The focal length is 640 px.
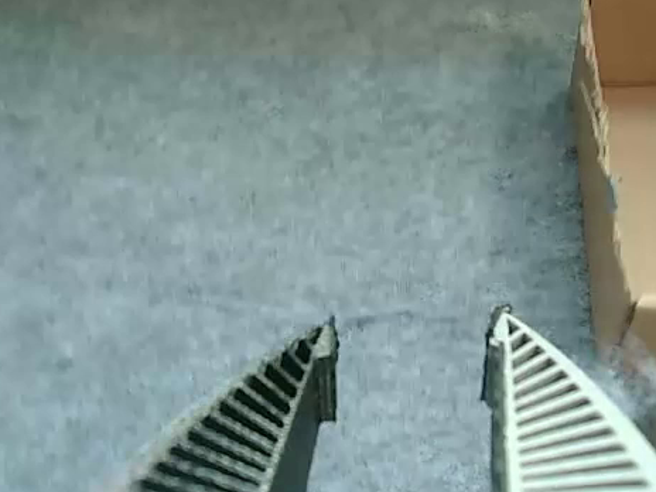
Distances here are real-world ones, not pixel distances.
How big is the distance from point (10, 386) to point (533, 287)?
0.198m

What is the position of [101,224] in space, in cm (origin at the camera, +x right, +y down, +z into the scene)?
(-10.0, -1.0, 29.2)

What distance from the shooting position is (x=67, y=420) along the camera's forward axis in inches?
9.32

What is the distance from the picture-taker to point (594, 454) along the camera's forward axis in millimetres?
88

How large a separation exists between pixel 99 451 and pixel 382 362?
0.101m

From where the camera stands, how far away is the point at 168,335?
24.9cm

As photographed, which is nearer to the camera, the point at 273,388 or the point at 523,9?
the point at 273,388

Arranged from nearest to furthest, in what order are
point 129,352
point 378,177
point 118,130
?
point 129,352
point 378,177
point 118,130

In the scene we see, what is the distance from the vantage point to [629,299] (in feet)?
0.537

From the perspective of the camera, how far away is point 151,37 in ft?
1.227

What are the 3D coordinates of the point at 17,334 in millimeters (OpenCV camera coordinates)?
(-122, 35, 264)

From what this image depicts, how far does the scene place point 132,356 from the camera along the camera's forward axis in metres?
0.247

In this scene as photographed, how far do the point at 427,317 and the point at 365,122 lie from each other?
0.361 feet

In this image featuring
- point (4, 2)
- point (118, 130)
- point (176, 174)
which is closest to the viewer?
point (176, 174)

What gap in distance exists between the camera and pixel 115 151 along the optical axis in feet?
1.050

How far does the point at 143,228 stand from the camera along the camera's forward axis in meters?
0.286

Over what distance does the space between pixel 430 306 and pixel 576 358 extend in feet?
0.175

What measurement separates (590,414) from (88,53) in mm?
359

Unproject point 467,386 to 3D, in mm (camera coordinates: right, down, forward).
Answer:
(47, 47, 213)

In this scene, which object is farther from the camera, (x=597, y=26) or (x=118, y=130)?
(x=118, y=130)

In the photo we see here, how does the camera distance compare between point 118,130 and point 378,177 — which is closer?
point 378,177

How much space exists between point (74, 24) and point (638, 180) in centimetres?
33.2

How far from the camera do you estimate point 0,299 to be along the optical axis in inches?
10.92
